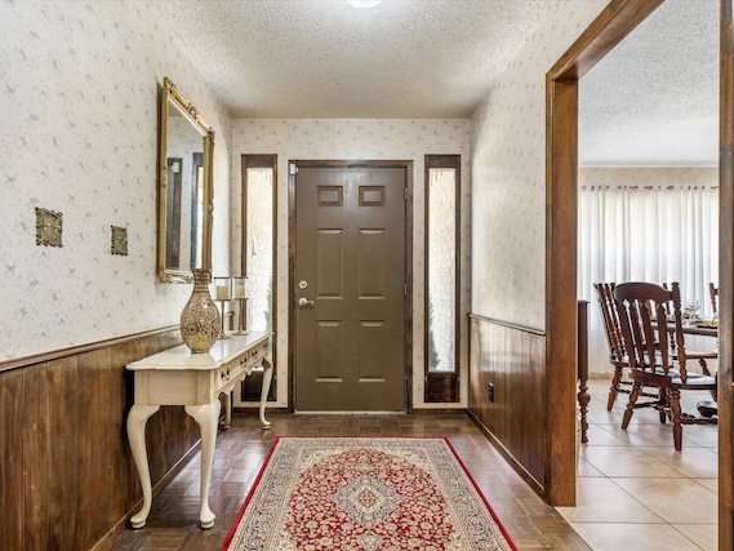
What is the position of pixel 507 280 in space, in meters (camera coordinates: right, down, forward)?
(0.90, 0.03, 2.98)

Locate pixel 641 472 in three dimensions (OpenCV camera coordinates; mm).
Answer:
(1560, 1124, 2657)

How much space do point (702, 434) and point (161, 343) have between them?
372 centimetres

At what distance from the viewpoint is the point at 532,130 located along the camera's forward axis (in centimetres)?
257

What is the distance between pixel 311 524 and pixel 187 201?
187cm

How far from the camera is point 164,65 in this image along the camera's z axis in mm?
2426

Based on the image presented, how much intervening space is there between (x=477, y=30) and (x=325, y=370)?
2.71 metres

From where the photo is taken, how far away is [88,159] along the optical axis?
170 cm

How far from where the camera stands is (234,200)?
12.6 feet

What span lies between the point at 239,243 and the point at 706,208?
5.24 metres

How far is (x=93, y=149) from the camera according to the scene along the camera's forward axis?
1.73 meters

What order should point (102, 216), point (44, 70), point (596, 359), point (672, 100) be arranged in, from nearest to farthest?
point (44, 70)
point (102, 216)
point (672, 100)
point (596, 359)

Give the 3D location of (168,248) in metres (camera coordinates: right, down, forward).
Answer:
(-1.06, -0.14, 2.40)

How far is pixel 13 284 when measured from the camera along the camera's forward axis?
1.30m

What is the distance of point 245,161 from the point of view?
152 inches

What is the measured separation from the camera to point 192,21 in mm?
2432

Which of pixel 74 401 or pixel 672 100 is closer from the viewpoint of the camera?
pixel 74 401

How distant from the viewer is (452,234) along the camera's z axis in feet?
13.0

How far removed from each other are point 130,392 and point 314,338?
75.6 inches

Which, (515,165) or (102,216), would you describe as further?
(515,165)

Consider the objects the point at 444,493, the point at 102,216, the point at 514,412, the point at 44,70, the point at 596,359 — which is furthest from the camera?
the point at 596,359

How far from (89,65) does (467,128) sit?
2.99 m
